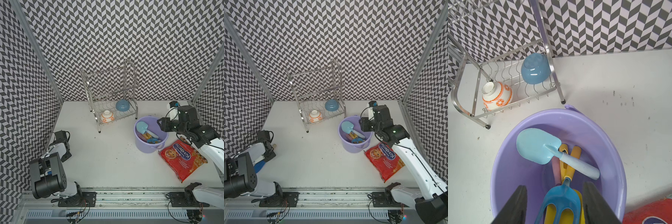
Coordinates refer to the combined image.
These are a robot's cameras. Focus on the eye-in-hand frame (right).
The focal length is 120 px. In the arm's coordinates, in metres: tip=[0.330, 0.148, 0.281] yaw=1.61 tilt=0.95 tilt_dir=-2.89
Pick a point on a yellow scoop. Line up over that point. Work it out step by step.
Yellow scoop: pixel (551, 212)
Going straight down, the gripper lands at: (577, 185)
Offset right in the picture ≈ -0.039 m
Offset up in the picture ≈ -0.041 m
Picture right, in the arm's axes = (cos(yaw), sin(yaw)) = (cos(1.61), sin(1.61)) = (-0.039, 0.999)
Picture up, in the arm's axes = (-sin(yaw), cos(yaw)) = (-0.999, -0.039)
Move = offset right * picture right + offset up * picture up = -0.039 * (-0.039, 0.999) + (-0.041) * (-0.999, -0.039) = (0.042, -0.037) m
Target = tip + move = (0.330, 0.148) + (0.042, -0.037) = (0.372, 0.111) m
Distance to move = sqrt(0.042^2 + (-0.037)^2) = 0.056 m
Already lined up (within 0.02 m)? 0.056 >= 0.02, so no
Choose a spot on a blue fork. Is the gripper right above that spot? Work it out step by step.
Blue fork: pixel (561, 196)
Going straight down, the gripper lands at: (577, 185)
Offset right in the picture ≈ -0.023 m
Offset up in the picture ≈ -0.017 m
Picture right, in the arm's axes = (cos(yaw), sin(yaw)) = (cos(1.61), sin(1.61)) = (-0.039, 0.999)
Picture up, in the arm's axes = (-sin(yaw), cos(yaw)) = (-0.999, -0.039)
Move = offset right * picture right + offset up * picture up = -0.023 * (-0.039, 0.999) + (-0.017) * (-0.999, -0.039) = (0.018, -0.022) m
Target = tip + move = (0.330, 0.148) + (0.018, -0.022) = (0.348, 0.126) m
Distance to move = sqrt(0.018^2 + (-0.022)^2) = 0.028 m
Lined up (within 0.02 m)? 0.028 >= 0.02, so no
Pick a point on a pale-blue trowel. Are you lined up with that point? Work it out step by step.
Pale-blue trowel: pixel (536, 145)
Going straight down, the gripper lands at: (577, 185)
Offset right in the picture ≈ -0.064 m
Offset up in the picture ≈ 0.070 m
Picture right, in the arm's axes = (cos(yaw), sin(yaw)) = (cos(1.61), sin(1.61)) = (-0.039, 0.999)
Picture up, in the arm's axes = (-sin(yaw), cos(yaw)) = (-0.999, -0.039)
Move = offset right * picture right + offset up * picture up = -0.064 * (-0.039, 0.999) + 0.070 * (-0.999, -0.039) = (-0.067, -0.067) m
Target = tip + move = (0.330, 0.148) + (-0.067, -0.067) = (0.263, 0.081) m
Distance to move = sqrt((-0.067)^2 + (-0.067)^2) = 0.095 m
Lined up (within 0.02 m)? 0.095 >= 0.02, so no
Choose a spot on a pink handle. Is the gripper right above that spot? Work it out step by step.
Pink handle: pixel (556, 170)
Going straight down, the gripper lands at: (577, 185)
Offset right in the picture ≈ -0.042 m
Offset up in the picture ≈ 0.030 m
Picture right, in the arm's axes = (cos(yaw), sin(yaw)) = (cos(1.61), sin(1.61)) = (-0.039, 0.999)
Picture up, in the arm's axes = (-sin(yaw), cos(yaw)) = (-0.999, -0.039)
Move = offset right * picture right + offset up * picture up = -0.042 * (-0.039, 0.999) + 0.030 * (-0.999, -0.039) = (-0.028, -0.043) m
Target = tip + move = (0.330, 0.148) + (-0.028, -0.043) = (0.302, 0.105) m
Distance to move = sqrt((-0.028)^2 + (-0.043)^2) = 0.051 m
Lined up (within 0.02 m)? 0.051 >= 0.02, so no
